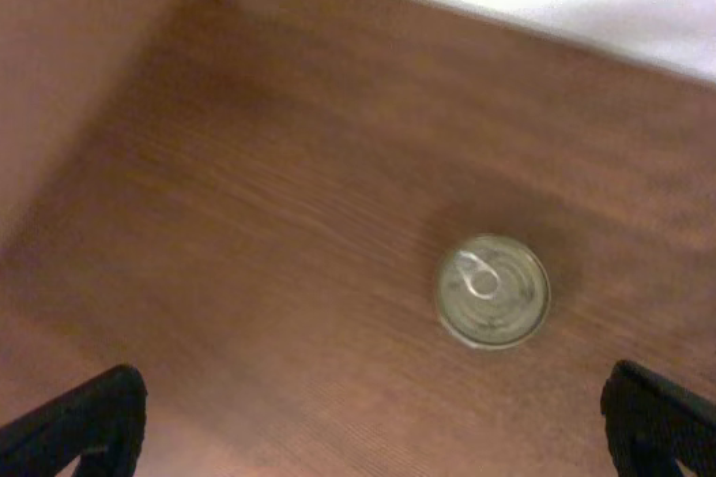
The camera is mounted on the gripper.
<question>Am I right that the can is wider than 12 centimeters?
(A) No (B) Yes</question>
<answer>A</answer>
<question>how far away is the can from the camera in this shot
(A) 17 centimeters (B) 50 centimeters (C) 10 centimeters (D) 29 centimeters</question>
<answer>D</answer>
